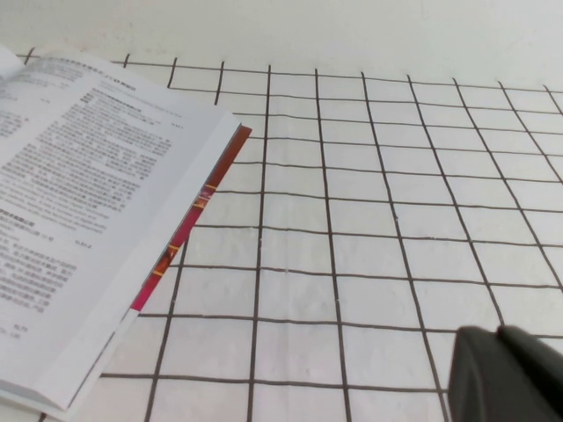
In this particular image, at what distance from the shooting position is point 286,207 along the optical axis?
37.2 cm

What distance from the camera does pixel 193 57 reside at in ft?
1.769

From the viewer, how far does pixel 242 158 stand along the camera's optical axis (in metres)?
0.415

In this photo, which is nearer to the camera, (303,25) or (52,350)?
(52,350)

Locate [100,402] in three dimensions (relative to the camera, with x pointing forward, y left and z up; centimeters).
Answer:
(25.0, 8.3, -8.3)

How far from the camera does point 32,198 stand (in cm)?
33.4

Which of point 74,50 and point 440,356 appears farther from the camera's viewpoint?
point 74,50

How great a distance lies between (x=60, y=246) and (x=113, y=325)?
2.84 inches

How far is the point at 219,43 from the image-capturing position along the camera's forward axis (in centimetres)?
53.3

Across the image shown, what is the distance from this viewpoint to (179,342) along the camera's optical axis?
0.279 m

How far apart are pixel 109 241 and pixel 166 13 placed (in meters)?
0.293

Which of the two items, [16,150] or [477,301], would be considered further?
[16,150]

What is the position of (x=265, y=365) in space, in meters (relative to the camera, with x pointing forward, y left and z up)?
(0.272, 0.008, -0.073)

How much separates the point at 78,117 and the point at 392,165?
24.0 cm

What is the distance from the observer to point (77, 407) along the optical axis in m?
0.239

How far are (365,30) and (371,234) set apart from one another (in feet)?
0.843

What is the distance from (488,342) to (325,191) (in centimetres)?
28.9

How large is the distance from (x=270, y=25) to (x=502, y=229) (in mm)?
296

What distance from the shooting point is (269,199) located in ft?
1.239

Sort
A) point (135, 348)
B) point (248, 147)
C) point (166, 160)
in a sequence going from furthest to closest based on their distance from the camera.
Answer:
1. point (248, 147)
2. point (166, 160)
3. point (135, 348)

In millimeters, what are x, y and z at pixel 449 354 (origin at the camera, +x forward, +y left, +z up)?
(287, -90, -71)

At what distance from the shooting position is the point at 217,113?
0.446 metres

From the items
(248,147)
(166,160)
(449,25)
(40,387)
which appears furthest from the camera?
(449,25)
